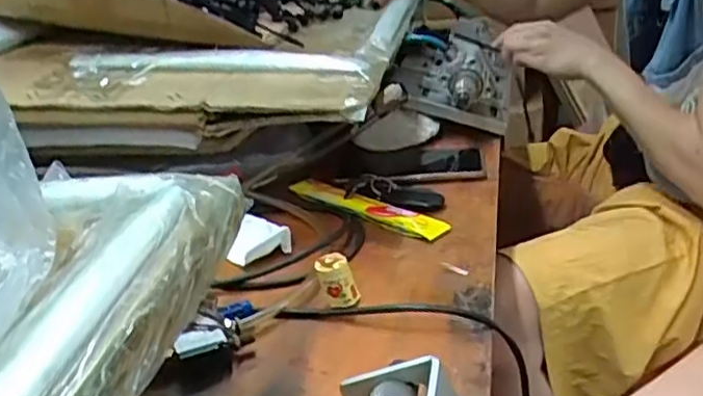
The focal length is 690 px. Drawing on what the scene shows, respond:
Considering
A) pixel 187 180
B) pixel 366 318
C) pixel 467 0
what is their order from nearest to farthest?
pixel 187 180 → pixel 366 318 → pixel 467 0

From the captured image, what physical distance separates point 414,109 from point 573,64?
20.0 cm

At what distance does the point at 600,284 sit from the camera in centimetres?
71.9

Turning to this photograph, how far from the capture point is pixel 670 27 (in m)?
0.714

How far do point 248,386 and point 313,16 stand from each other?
0.599 meters

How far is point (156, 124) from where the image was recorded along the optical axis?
674 mm

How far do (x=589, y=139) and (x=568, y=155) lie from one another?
0.041m

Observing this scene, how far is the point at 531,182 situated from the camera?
45.30 inches

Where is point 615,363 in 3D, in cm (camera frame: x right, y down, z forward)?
(28.9, 18.1, 74.6)

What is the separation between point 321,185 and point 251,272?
0.575ft

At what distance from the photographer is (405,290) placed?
55.6 centimetres

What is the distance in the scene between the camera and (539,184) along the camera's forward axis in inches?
45.20

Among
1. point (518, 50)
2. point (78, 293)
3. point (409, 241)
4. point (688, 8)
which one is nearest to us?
point (78, 293)

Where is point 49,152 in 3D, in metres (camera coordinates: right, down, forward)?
(-0.336, -0.051, 0.776)

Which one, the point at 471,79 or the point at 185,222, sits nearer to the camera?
the point at 185,222

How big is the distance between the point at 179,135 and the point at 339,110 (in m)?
0.170

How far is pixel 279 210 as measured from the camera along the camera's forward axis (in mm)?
697

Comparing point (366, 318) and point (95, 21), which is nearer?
point (366, 318)

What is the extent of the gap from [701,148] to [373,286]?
0.467 m

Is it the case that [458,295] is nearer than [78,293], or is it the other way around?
[78,293]

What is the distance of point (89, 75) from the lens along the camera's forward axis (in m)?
0.744

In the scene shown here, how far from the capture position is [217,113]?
64.7 cm

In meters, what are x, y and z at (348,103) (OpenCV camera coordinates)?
(-0.002, -0.088, 0.645)
